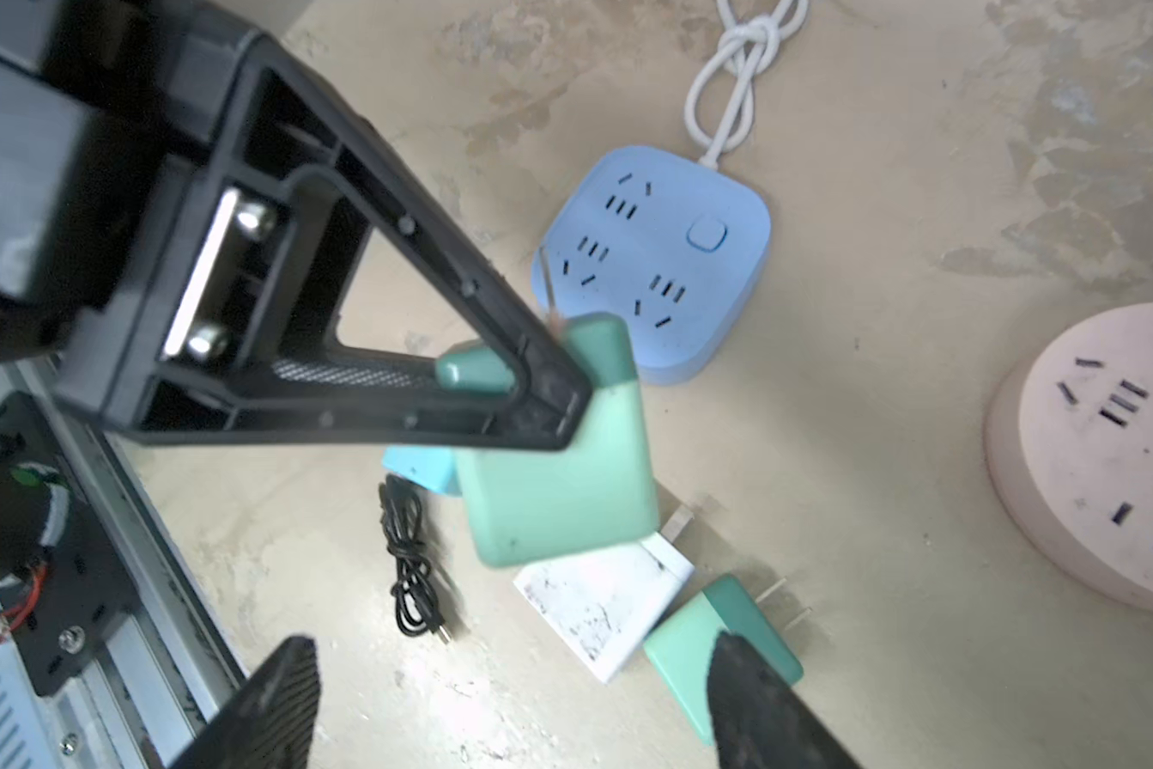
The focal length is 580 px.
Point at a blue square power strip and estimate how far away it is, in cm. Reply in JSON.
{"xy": [658, 237], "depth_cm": 27.8}
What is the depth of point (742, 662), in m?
0.084
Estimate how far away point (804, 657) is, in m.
0.232
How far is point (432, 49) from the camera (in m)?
0.413
